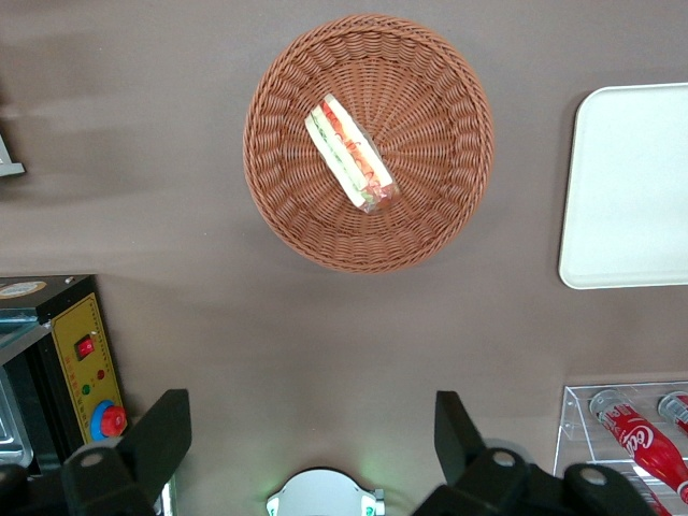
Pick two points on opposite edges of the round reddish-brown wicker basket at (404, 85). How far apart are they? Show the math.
True span ≈ 28.8 cm
Edge pixels: (244, 144), (491, 144)
Apparent span = 491 − 244 = 247 px
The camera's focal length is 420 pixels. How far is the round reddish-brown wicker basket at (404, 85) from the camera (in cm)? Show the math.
Distance = focal length × true span ÷ apparent span = 420 × 28.8 ÷ 247 = 49.0 cm
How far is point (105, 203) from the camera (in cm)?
56.5
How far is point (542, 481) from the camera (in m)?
0.102
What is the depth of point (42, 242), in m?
0.583
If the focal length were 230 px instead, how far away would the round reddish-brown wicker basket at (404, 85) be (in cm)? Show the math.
Distance = focal length × true span ÷ apparent span = 230 × 28.8 ÷ 247 = 26.8 cm
